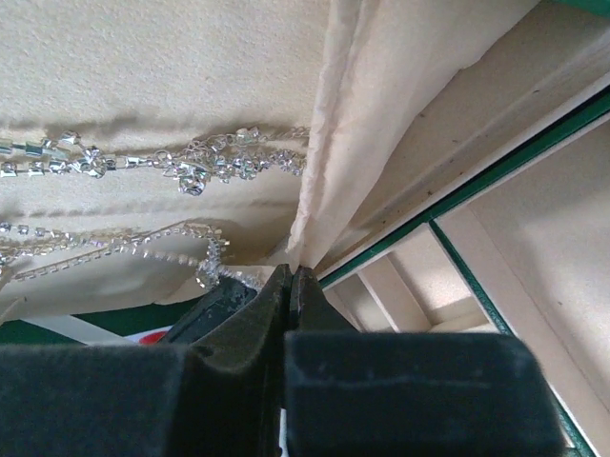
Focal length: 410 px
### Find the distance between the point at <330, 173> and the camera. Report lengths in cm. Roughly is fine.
12

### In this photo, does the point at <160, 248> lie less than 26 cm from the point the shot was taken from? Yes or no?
yes

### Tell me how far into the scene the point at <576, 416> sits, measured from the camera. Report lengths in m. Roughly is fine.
0.13

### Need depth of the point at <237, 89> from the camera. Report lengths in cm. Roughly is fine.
9

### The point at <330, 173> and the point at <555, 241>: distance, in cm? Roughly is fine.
7

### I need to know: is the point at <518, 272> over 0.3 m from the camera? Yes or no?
no

